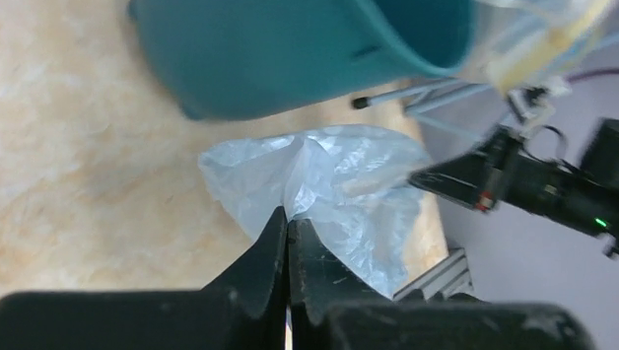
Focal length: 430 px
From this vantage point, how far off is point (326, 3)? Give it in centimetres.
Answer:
27 centimetres.
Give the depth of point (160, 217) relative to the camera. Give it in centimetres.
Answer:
43 centimetres.
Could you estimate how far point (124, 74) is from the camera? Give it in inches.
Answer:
17 inches.
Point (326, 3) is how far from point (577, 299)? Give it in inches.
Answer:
31 inches.
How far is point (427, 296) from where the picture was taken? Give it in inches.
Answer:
31 inches.
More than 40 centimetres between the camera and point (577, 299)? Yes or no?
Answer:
Yes.
